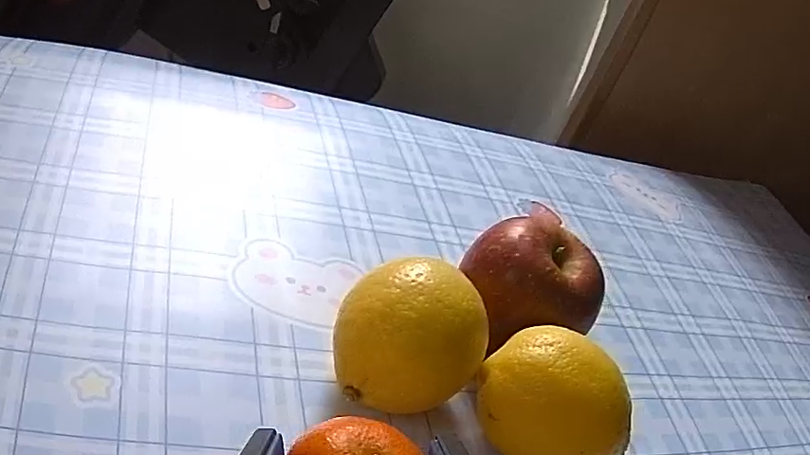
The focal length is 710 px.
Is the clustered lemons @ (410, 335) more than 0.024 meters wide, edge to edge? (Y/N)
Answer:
Y.
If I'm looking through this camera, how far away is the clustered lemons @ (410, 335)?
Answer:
24.6 centimeters from the camera.
